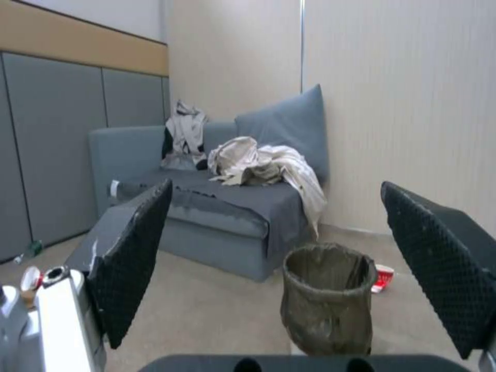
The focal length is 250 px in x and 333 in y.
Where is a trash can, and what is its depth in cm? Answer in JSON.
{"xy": [329, 278], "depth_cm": 78.7}
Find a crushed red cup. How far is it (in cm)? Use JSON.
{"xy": [385, 273], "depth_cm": 103.3}
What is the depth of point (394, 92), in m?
1.442
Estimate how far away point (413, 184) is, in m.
1.453
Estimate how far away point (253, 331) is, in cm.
87.7
